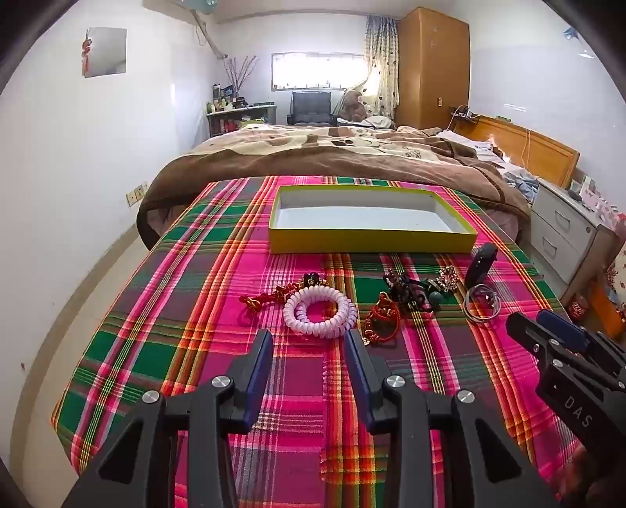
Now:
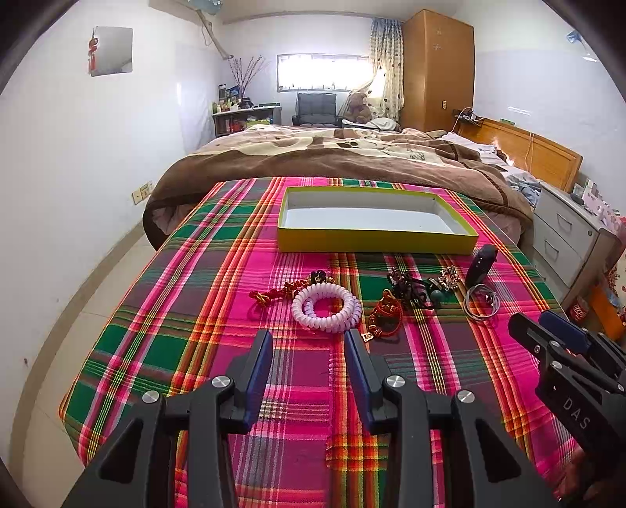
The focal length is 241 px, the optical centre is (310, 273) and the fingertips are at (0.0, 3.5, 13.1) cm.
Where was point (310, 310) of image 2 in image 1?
[303, 315]
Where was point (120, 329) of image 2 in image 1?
[110, 335]
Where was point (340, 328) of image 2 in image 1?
[334, 334]
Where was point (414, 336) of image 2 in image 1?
[412, 340]
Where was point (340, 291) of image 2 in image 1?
[335, 294]
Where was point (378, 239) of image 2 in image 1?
[374, 238]
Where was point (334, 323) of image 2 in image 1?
[328, 328]
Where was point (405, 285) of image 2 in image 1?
[403, 286]
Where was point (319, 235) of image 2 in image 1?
[312, 235]
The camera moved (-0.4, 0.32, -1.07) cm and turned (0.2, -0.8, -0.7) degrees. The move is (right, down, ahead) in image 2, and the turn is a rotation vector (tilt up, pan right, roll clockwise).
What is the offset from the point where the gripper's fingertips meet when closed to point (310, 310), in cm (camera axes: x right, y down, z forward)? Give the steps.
Same point in image 1: (303, 315)
Lens distortion: small
With the camera's turn undone = (303, 315) rotated by (-0.2, 0.8, 0.7) degrees = (306, 316)
Shift in y = 316 - 310 = 6 px, too small to triangulate
Estimated depth: about 21.6 cm
Right of the camera = (x - centre x) * depth / focal length = (310 - 310) * 21.6 / 241 = 0.0 cm
Down from the camera = (y - centre y) * depth / focal length = (310 - 273) * 21.6 / 241 = 3.3 cm
From the fingertips = (right, down, depth) - fingertips = (0.0, 3.3, 21.6) - (0.0, 3.5, 13.1) = (0.0, -0.2, 8.5) cm
Between the fingers? no
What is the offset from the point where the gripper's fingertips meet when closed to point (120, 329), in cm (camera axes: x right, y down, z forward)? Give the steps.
Same point in image 1: (110, 335)
Lens distortion: too large to triangulate
Estimated depth: about 18.9 cm
Right of the camera: about -19.8 cm
Down from the camera: about 5.8 cm
From the fingertips = (right, down, depth) - fingertips = (-19.8, 5.8, 18.9) - (0.0, 3.5, 13.1) = (-19.8, 2.3, 5.8) cm
Between the fingers? no
